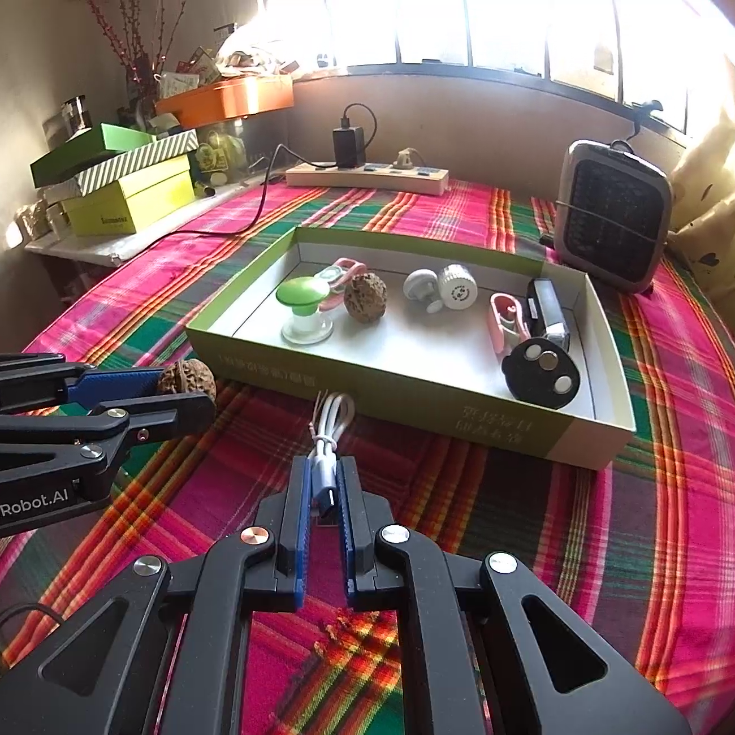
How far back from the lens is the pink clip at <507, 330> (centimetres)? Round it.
Roughly 19 cm.
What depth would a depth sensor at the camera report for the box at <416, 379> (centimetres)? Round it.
I'd estimate 14 cm.
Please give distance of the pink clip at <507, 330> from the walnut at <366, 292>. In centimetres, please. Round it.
Approximately 9 cm.
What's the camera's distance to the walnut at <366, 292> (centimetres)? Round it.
Roughly 21 cm.
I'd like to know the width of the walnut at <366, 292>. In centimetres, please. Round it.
It's about 3 cm across.
